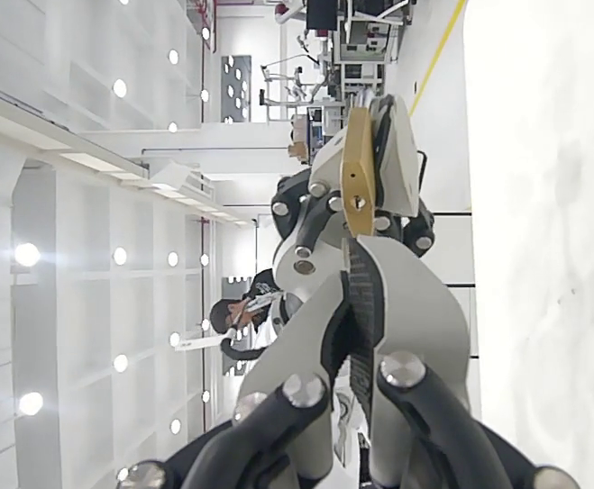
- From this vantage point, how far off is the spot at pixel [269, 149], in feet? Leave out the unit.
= 17.2
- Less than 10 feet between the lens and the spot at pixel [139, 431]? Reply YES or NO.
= NO
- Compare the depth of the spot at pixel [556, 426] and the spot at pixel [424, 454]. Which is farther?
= spot at pixel [556, 426]
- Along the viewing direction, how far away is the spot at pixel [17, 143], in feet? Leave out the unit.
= 11.8
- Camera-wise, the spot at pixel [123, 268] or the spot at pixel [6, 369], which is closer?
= spot at pixel [6, 369]
